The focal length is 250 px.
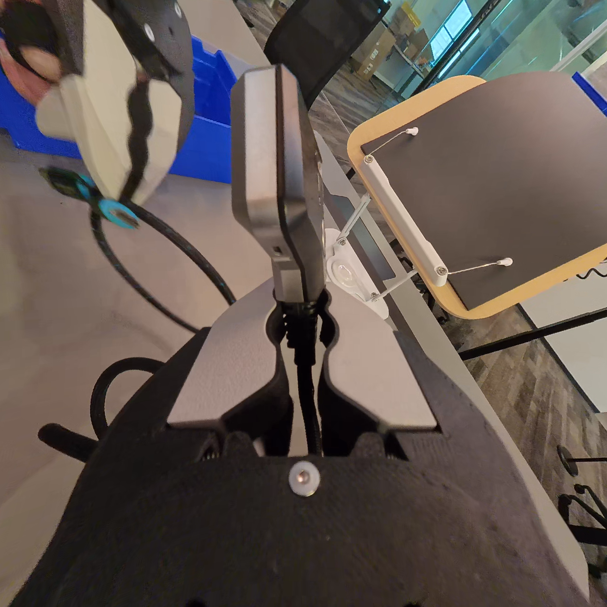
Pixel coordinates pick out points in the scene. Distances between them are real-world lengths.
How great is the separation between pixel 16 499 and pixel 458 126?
2.014 ft

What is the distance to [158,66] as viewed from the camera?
0.554ft

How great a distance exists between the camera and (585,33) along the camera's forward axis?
342.3cm

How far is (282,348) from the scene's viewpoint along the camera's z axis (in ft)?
1.15

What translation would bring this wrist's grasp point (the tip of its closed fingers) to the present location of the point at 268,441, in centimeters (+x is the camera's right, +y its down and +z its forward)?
(-3.9, 16.3, 13.9)

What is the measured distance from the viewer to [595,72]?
1060 millimetres

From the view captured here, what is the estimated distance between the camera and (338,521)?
1.72 inches

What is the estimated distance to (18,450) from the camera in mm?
183

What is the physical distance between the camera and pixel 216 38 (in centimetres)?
71.3

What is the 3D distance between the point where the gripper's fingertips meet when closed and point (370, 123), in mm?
387

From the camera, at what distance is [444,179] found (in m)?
0.36

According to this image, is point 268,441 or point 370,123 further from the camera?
point 370,123

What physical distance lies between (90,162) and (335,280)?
1.238 ft

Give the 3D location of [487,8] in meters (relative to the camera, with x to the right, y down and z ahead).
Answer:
(0.867, -1.389, 1.199)

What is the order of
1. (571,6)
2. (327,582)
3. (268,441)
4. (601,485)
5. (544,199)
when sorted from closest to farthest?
(327,582) → (268,441) → (544,199) → (601,485) → (571,6)

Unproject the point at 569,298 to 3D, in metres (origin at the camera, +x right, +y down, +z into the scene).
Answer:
(3.453, -0.060, 3.306)

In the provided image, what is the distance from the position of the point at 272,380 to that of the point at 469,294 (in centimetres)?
34.2

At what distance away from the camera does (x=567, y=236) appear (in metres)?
0.33

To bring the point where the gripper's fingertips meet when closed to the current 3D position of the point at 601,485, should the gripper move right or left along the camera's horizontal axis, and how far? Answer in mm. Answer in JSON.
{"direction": "right", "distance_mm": 2890}

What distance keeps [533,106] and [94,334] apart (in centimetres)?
64.1

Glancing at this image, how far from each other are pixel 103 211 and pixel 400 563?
0.591 ft

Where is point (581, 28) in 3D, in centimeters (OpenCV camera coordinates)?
(377.1, -373.2, 345.4)

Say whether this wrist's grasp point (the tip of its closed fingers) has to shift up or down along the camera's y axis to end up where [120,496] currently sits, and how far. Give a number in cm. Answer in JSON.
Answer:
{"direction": "down", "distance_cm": 4.8}

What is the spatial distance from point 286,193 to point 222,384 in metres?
0.05

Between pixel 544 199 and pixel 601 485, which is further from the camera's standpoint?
pixel 601 485

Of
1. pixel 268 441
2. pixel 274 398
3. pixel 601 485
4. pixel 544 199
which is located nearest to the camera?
pixel 274 398

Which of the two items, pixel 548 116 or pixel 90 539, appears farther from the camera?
pixel 548 116
